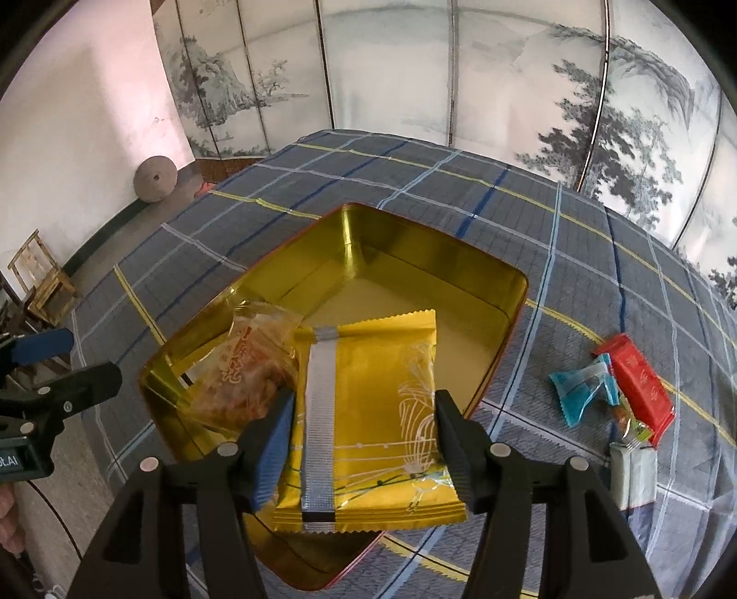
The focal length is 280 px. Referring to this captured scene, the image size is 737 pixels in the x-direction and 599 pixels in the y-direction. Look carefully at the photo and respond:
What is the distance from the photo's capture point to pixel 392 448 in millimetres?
95

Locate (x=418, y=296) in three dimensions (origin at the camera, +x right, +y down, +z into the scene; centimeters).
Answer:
(4.6, -1.9, 23.6)

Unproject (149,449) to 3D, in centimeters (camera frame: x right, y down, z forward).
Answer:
(-16.9, 10.3, 15.8)

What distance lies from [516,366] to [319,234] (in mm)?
195

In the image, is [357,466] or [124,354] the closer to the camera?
[357,466]

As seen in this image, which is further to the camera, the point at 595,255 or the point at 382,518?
the point at 595,255

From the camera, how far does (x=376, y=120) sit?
0.911m

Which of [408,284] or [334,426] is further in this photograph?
[408,284]

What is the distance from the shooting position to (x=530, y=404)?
6.72 inches

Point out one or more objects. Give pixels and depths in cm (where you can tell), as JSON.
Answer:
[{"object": "red packet", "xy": [636, 383]}, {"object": "clear-wrapped pastry", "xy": [249, 369]}, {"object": "gold snack packet", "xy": [369, 415], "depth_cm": 10.3}, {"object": "white packet", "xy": [634, 475]}, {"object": "gold tin box", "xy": [461, 263], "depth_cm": 21.5}, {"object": "blue wrapper", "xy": [581, 387], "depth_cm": 15.4}]

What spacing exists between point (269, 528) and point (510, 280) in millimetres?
237

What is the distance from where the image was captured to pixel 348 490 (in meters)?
0.087

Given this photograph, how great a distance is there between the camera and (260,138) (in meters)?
1.251

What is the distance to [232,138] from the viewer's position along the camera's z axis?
133.5 cm

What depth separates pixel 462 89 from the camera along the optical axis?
2.195 feet

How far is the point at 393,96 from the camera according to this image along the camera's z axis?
2.628 ft

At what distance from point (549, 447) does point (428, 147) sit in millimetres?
535

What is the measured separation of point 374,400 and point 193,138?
2295 millimetres
